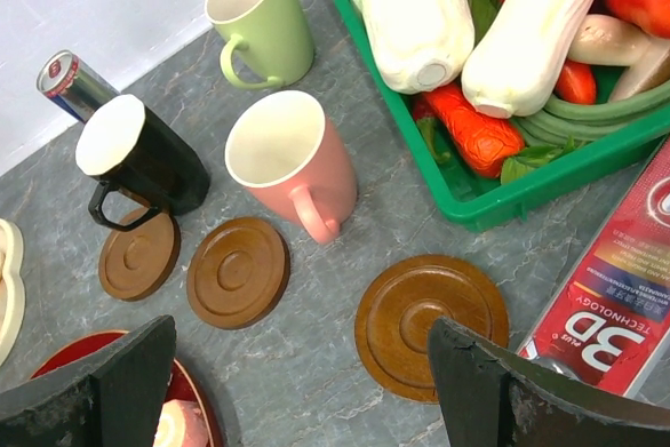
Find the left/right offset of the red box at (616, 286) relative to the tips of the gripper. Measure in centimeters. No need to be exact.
Best guess: 18 cm to the right.

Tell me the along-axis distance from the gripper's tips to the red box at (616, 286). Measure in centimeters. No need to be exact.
Roughly 7 cm.

